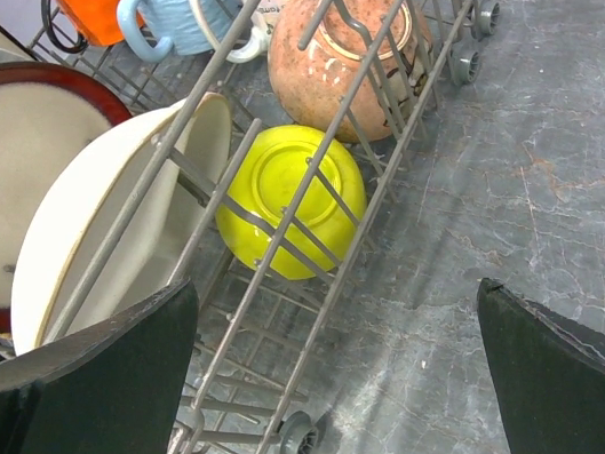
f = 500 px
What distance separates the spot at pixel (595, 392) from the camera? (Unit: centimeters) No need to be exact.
Approximately 8 centimeters.
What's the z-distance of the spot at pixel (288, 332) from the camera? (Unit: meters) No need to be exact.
About 0.41 meters.
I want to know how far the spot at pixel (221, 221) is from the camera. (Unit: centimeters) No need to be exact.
Estimated at 34 centimeters.
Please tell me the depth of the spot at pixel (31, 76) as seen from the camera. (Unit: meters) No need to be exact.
That's 0.36 meters.
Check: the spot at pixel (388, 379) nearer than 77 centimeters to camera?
yes
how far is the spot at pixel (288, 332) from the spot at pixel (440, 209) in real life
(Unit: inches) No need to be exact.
roughly 6 inches
